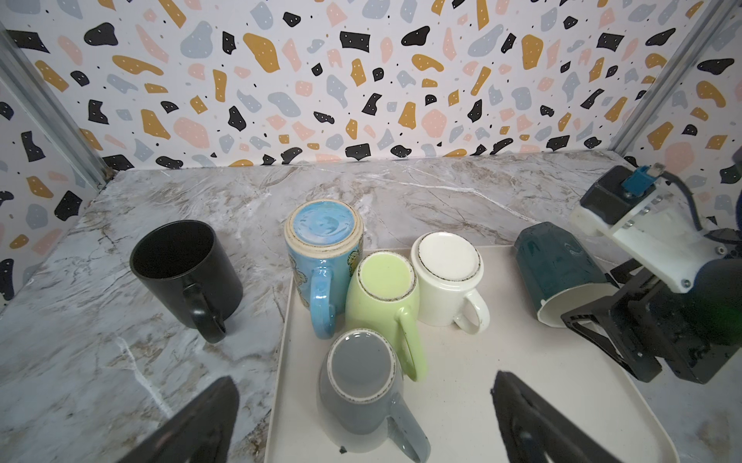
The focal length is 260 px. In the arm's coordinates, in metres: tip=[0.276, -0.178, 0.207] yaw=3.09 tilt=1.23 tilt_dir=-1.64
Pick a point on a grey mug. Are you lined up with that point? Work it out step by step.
Grey mug: pixel (357, 384)
Spot straight below the gripper: (355, 459)
Gap right in the picture ~ -0.002 m
Gap up in the picture ~ 0.030 m
Picture right, in the arm's axes = (cos(yaw), sin(yaw)) = (cos(3.09), sin(3.09)) = (-0.999, 0.052)
Picture up, in the arm's axes = (-sin(yaw), cos(yaw)) = (-0.052, -0.999)
Move = gap right * picture right + gap up * picture up = -0.002 * (-0.999, 0.052) + 0.030 * (-0.052, -0.999) = (0.000, -0.030) m
Goal = tip + move = (0.276, -0.178) + (0.000, -0.030) = (0.276, -0.208) m
Distance to move = sqrt(0.000**2 + (-0.030)**2) = 0.030 m
Lined up (within 0.02 m)? 0.030 >= 0.02, so no
